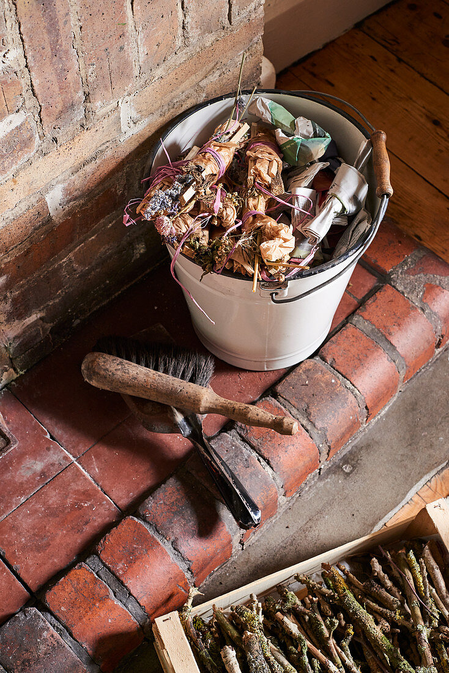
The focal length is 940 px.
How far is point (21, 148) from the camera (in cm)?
99.9
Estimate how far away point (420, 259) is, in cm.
128.2
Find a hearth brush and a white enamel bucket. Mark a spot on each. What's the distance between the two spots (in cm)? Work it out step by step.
Hearth brush: at (181, 418), depth: about 111.5 cm
White enamel bucket: at (273, 305), depth: about 105.9 cm
Difference in the image plane: about 16.9 cm
Depth difference = 111.5 - 105.9 = 5.6 cm
Straight-line distance = sqrt(difference in the image plane^2 + depth difference^2) = sqrt(16.9^2 + 5.6^2) = 17.8 cm
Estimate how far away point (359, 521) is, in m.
1.228
